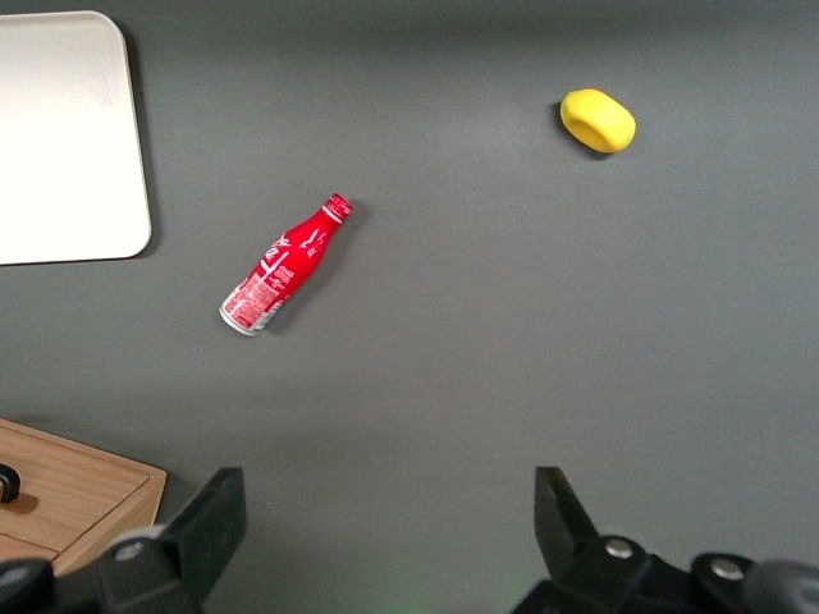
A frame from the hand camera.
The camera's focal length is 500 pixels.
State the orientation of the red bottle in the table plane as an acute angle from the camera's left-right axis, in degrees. 47
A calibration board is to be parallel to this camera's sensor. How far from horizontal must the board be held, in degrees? 8
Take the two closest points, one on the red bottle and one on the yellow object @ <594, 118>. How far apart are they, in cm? 25
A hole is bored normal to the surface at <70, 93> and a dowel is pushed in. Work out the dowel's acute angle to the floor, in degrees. 89
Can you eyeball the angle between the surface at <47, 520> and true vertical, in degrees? 15
